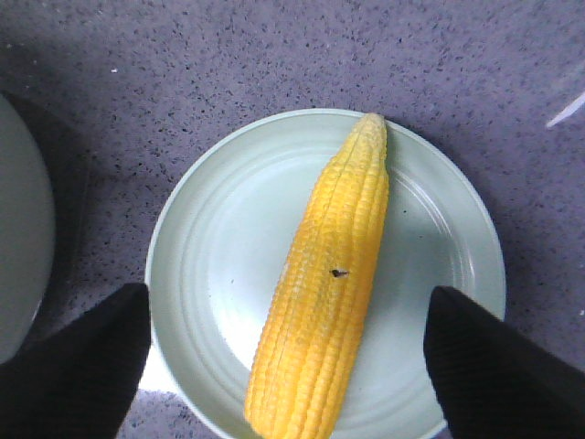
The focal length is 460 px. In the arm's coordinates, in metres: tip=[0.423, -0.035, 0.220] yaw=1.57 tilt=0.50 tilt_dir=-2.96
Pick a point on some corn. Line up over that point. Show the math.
Corn: pixel (313, 328)
Where the gripper would land: (308, 292)
Gap right in the picture ≈ 0.003 m
Gap up in the picture ≈ -0.018 m
Picture right, in the arm's axes = (cos(yaw), sin(yaw)) = (cos(1.57), sin(1.57)) = (0.001, 1.000)
Picture up, in the arm's axes = (-sin(yaw), cos(yaw)) = (-1.000, 0.001)
Move = gap right · picture right + gap up · picture up = 0.003 · (0.001, 1.000) + (-0.018) · (-1.000, 0.001) = (0.018, 0.003) m
New position = tip + move = (0.423, -0.035) + (0.018, 0.003) = (0.441, -0.032) m
Distance to move = √(0.018² + 0.003²) = 0.018 m
Already lined up (within 0.02 m)? 0.018 < 0.02, so yes
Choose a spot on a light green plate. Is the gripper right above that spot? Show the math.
Light green plate: pixel (226, 226)
Where the gripper would land: (308, 292)
Gap right in the picture ≈ -0.051 m
Gap up in the picture ≈ 0.035 m
Picture right, in the arm's axes = (cos(yaw), sin(yaw)) = (cos(1.57), sin(1.57)) = (0.001, 1.000)
Picture up, in the arm's axes = (-sin(yaw), cos(yaw)) = (-1.000, 0.001)
Move = gap right · picture right + gap up · picture up = -0.051 · (0.001, 1.000) + 0.035 · (-1.000, 0.001) = (-0.035, -0.051) m
New position = tip + move = (0.423, -0.035) + (-0.035, -0.051) = (0.388, -0.086) m
Distance to move = √((-0.035)² + (-0.051)²) = 0.062 m
Lined up (within 0.02 m)? 0.062 ≥ 0.02, so no
